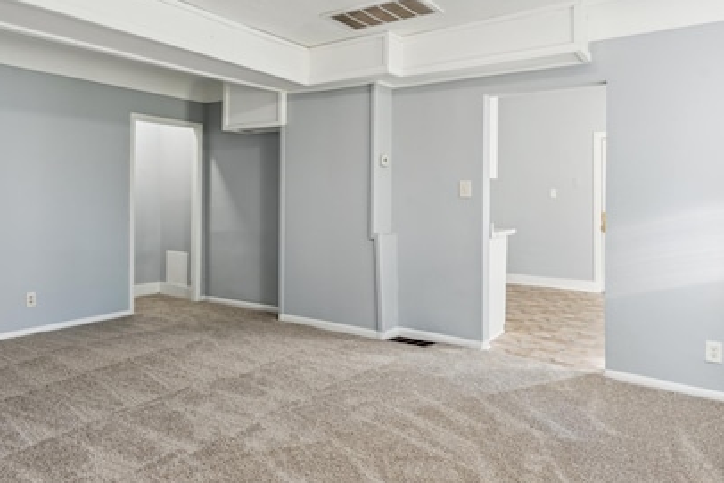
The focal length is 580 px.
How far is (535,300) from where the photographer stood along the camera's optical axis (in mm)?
7137

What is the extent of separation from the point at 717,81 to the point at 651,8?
24.6 inches

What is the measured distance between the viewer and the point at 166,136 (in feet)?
22.8

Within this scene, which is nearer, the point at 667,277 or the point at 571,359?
the point at 667,277

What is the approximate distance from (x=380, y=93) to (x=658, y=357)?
282cm

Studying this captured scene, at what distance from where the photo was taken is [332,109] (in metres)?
5.16

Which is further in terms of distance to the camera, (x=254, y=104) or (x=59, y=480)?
(x=254, y=104)

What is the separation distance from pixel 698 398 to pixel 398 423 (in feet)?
6.36

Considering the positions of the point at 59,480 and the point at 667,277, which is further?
the point at 667,277

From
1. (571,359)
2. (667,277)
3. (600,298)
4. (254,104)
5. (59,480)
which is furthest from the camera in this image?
(600,298)

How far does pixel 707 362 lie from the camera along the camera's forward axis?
384 cm

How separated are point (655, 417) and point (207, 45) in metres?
3.59

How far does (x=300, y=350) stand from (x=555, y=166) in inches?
199

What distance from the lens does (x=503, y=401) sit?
362 cm

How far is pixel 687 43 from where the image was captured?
12.4 feet

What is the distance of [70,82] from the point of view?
4.93 m

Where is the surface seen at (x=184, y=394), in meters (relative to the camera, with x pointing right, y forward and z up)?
(-1.09, 3.50, -0.93)

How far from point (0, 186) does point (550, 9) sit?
444 centimetres

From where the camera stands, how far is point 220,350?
4.50 m

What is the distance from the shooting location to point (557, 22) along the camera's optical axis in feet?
13.1

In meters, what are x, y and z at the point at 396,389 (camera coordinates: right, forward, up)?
(0.20, 3.76, -0.93)

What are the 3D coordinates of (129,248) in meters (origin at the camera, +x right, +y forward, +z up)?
(-2.34, 5.61, -0.07)

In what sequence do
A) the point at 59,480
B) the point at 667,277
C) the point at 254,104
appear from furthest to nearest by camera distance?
the point at 254,104 → the point at 667,277 → the point at 59,480
